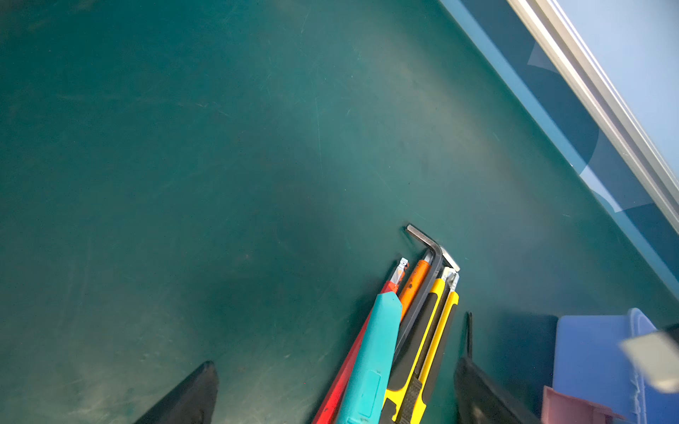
### Can you tell me which way the gripper should slide sideways to line up with the hex key at (436, 248)?
right

### Which is it in the photo: is the hex key at (436, 248) up or down from the yellow-black utility knife at (423, 352)?
up

### What horizontal direction in the frame should the yellow-black utility knife at (423, 352) be shifted so that it lines up with the gripper?
left

